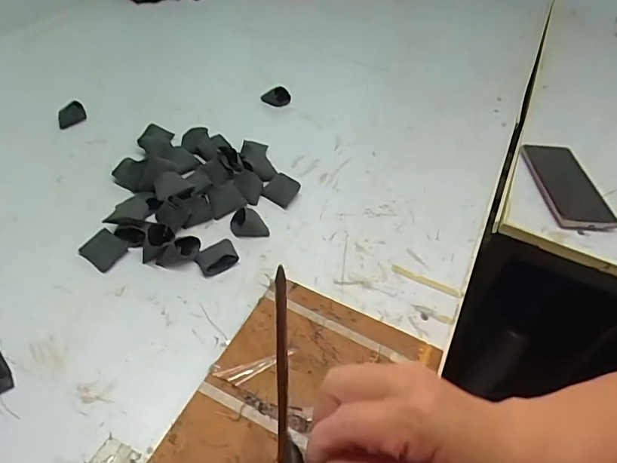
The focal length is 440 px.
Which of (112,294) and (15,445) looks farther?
(112,294)

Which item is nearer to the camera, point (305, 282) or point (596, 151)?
point (305, 282)

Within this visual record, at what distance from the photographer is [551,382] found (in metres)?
0.88

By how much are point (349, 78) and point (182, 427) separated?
72.1 centimetres

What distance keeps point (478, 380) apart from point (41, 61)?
98.6cm

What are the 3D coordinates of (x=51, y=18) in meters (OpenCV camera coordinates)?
(-0.415, -0.344, 0.716)

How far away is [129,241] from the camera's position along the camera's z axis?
1.574 feet

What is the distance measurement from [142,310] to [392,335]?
243 mm

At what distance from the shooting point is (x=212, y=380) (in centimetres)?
37.8

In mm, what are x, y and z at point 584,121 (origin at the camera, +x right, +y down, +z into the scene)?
(697, -277, 1120)

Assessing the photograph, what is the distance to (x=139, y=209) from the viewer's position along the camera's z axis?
499mm

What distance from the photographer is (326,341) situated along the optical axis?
41.1 centimetres

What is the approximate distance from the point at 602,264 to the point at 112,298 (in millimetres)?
551

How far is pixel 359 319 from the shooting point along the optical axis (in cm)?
43.0

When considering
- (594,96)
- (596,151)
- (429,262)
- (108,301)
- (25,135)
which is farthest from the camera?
(596,151)

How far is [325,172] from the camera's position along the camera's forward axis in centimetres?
58.8

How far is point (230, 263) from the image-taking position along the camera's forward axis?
18.59 inches

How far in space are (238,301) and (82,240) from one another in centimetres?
18.3

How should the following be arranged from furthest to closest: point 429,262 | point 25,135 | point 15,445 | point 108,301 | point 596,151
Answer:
point 596,151 > point 25,135 > point 429,262 > point 108,301 > point 15,445

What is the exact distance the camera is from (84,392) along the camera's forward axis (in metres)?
0.37

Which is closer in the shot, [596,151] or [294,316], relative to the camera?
[294,316]

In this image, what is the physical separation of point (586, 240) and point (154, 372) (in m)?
0.51

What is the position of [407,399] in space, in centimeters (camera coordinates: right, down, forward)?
(4.7, 7.9, 20.8)
